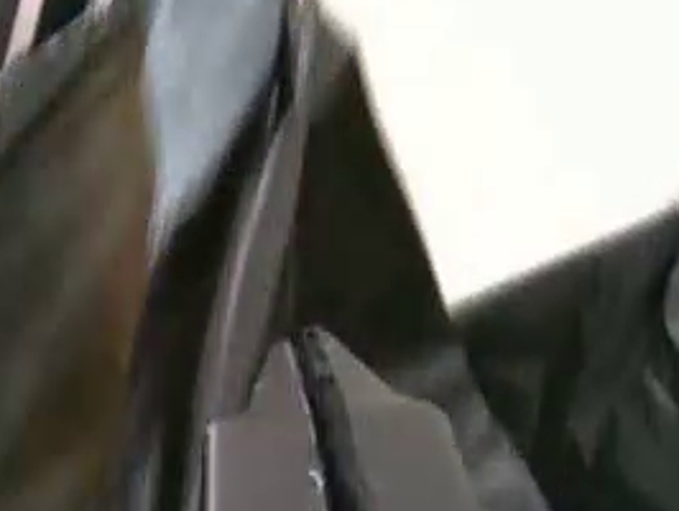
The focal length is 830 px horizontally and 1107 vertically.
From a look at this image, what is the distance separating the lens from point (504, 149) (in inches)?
21.36

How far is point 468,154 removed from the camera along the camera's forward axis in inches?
21.98

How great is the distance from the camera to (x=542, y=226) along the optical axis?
1.689 ft

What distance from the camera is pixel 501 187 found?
1.765ft

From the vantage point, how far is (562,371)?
435 mm

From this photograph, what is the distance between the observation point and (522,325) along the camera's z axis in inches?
17.67

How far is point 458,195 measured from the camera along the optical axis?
21.88 inches
